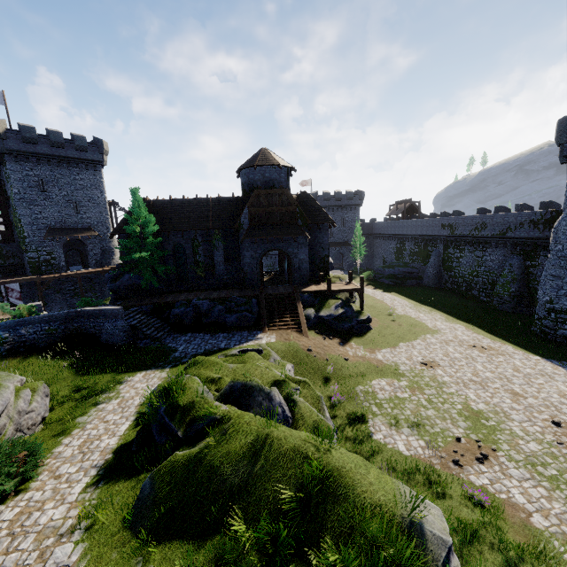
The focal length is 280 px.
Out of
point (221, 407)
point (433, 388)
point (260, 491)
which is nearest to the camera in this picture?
point (260, 491)

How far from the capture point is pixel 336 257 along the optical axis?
235 ft

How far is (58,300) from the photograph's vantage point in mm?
35875

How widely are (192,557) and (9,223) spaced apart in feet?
148

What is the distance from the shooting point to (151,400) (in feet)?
33.3

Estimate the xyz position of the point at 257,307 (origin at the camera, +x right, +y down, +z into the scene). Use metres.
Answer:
(-2.19, 2.04, 23.73)

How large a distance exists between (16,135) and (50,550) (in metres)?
42.5

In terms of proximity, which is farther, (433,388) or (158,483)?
(433,388)

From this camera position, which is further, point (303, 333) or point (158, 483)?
point (303, 333)

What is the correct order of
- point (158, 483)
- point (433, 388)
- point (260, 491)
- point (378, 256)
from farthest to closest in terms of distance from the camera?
point (378, 256) → point (433, 388) → point (158, 483) → point (260, 491)

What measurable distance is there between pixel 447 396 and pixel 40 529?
17326 mm

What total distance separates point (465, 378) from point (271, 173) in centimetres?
2373

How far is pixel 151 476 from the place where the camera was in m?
7.40

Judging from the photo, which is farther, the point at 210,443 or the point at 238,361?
the point at 238,361

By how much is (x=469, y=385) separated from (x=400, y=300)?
19.9 metres

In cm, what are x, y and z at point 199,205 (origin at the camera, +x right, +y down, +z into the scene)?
(-860, -805, 2911)

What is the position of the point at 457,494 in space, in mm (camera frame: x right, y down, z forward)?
(5997, 7278, 9766)

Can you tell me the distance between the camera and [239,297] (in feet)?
76.9

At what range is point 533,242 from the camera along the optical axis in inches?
1109

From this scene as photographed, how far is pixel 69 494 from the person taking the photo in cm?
779

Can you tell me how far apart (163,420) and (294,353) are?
10.5 m

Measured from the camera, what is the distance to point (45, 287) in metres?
33.3

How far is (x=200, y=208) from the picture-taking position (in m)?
28.9
